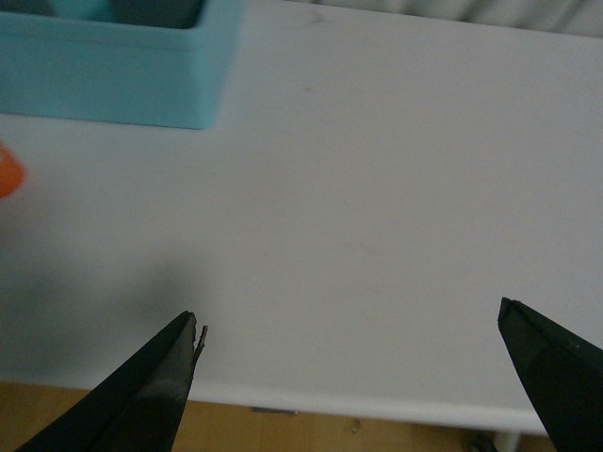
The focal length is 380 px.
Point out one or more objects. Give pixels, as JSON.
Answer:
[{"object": "brownish floor", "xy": [47, 403]}]

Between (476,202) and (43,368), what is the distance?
380mm

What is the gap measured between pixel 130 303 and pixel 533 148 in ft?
1.423

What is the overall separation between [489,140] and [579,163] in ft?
0.325

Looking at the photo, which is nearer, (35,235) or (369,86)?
(35,235)

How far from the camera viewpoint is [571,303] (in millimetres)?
309

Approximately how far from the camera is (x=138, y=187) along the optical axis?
340 mm

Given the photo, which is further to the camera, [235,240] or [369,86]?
[369,86]

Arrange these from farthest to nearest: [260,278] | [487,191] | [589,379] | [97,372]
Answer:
[487,191], [260,278], [97,372], [589,379]

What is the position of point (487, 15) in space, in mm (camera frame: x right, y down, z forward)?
(260, -301, 520)

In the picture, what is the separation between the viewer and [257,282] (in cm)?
29.8

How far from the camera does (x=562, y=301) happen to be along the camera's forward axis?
12.18 inches

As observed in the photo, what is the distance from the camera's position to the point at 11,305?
274mm

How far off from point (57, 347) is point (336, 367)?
19.6 cm

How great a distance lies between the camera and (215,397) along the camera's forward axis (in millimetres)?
253

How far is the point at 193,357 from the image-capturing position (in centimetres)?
9.9

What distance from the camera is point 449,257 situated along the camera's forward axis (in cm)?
32.5

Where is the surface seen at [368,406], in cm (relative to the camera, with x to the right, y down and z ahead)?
(4.5, 11.9, 25.3)
